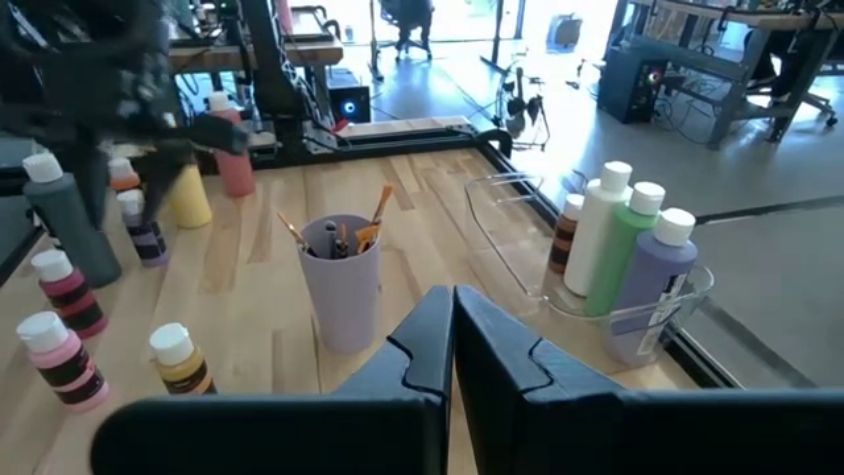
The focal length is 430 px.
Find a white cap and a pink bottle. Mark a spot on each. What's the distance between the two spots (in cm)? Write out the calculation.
White cap: at (42, 331), depth: about 33.7 cm
Pink bottle: at (60, 356), depth: about 35.1 cm
Offset in the image plane: about 2.4 cm
Depth offset = 35.1 - 33.7 = 1.4 cm
Straight-line distance = sqrt(offset in the image plane^2 + depth offset^2) = sqrt(2.4^2 + 1.4^2) = 2.8 cm
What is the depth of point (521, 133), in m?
2.66
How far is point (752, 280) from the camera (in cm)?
178.8
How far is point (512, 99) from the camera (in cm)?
252.5
